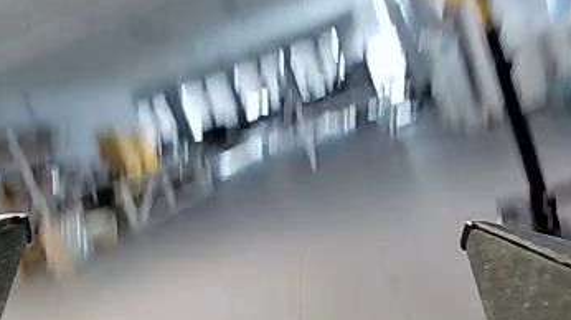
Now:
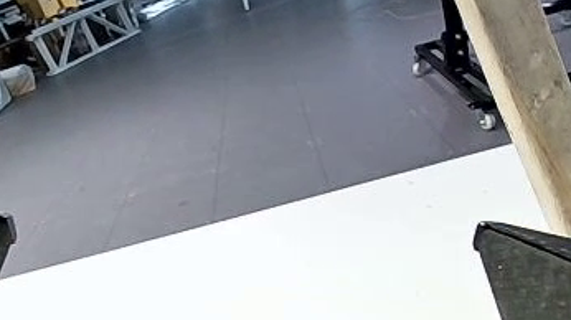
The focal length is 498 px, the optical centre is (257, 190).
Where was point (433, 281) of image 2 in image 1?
out of view
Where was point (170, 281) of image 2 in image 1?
out of view
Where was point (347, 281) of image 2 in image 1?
out of view
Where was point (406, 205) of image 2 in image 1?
out of view
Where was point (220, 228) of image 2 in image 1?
out of view
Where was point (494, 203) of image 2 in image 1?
out of view
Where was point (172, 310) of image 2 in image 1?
out of view
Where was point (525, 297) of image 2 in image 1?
on the gripper
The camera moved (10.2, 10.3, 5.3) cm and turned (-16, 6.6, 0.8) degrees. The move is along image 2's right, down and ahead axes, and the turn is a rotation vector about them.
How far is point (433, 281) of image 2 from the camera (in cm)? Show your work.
Same point in image 1: out of view, so can't triangulate
Depth ≈ 32.0 cm
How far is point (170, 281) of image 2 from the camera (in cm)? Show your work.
Same point in image 1: out of view, so can't triangulate
Depth ≈ 40.9 cm
